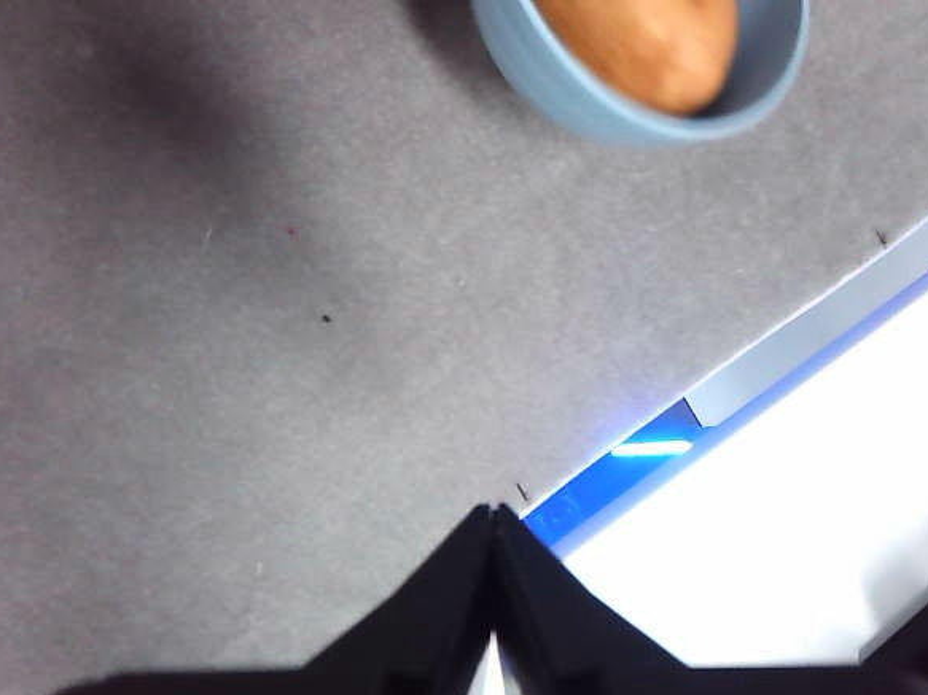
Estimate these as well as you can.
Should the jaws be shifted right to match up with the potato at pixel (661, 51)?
Yes.
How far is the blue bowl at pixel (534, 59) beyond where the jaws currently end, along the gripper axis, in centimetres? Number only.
15.7
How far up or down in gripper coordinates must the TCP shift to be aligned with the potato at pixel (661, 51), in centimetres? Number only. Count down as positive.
-9.1
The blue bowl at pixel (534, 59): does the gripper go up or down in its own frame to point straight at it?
up
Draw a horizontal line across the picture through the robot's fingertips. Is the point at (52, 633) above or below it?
Below.
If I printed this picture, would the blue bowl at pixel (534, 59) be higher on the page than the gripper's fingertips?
Yes.
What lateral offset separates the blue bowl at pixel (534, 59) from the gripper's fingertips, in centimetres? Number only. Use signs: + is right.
1.3
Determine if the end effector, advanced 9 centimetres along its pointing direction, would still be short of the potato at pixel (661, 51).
Yes.
